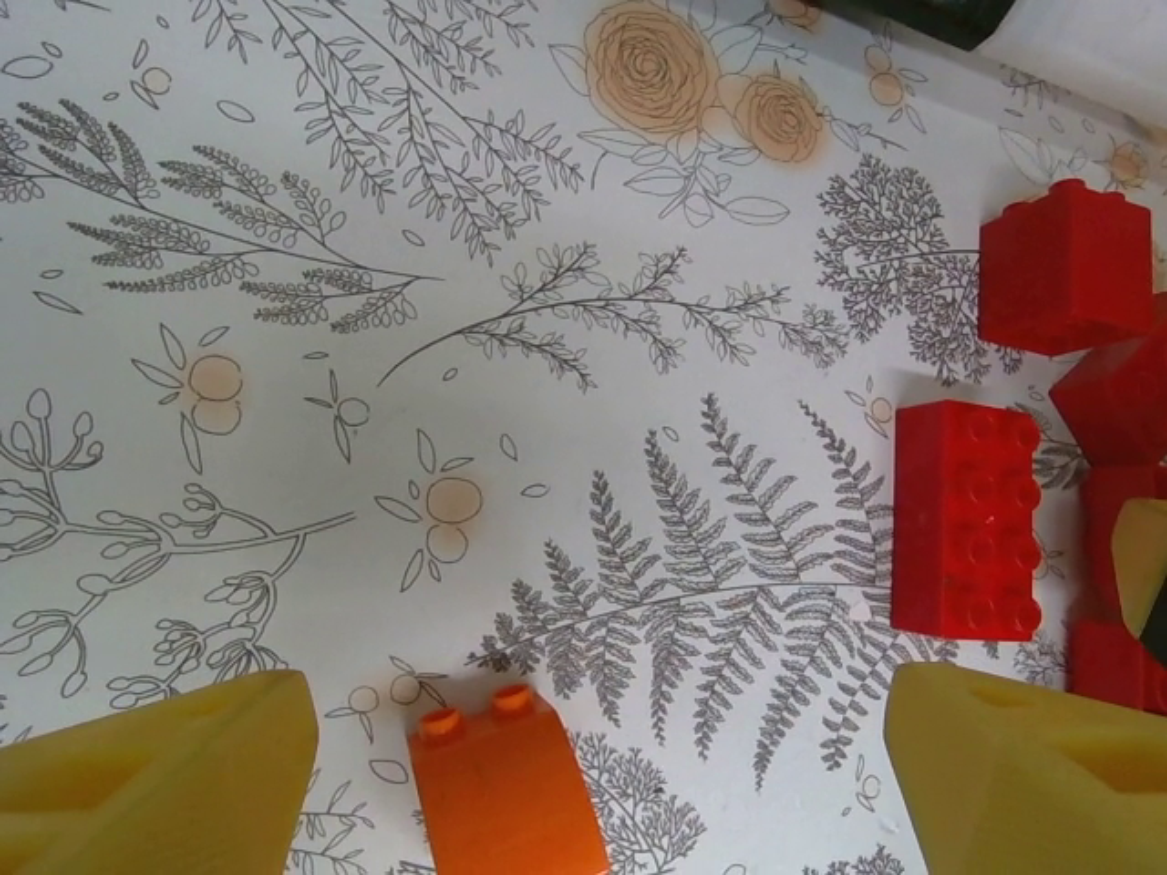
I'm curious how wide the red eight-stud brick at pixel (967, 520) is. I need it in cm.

About 3.6cm, judging by the image.

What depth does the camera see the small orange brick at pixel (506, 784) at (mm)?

I'd estimate 139mm.

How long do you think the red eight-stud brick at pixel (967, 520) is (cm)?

Probably 6.2cm.

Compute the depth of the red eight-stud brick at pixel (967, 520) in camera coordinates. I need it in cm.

Its depth is about 18.9cm.

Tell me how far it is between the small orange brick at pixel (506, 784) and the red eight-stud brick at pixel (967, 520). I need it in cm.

Roughly 13.6cm in a straight line.

